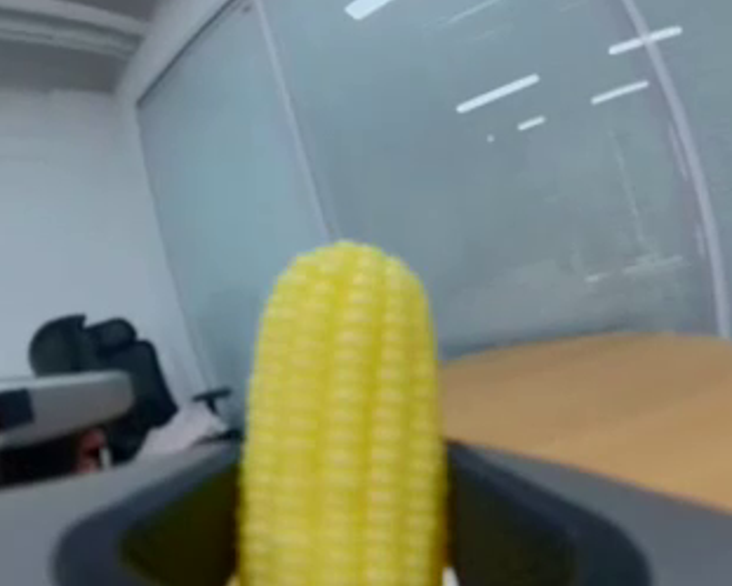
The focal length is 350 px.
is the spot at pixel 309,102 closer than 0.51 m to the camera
nope
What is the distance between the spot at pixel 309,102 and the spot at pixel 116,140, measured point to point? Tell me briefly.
1.51 m
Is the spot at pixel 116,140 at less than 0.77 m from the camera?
nope
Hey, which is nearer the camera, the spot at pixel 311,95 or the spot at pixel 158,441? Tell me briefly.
The spot at pixel 311,95 is closest.
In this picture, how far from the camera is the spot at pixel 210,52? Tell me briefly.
I'd estimate 1.32 m.
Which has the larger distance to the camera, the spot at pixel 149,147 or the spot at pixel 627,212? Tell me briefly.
It would be the spot at pixel 149,147.
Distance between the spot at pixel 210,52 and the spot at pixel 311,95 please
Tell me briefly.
Approximately 0.67 m.
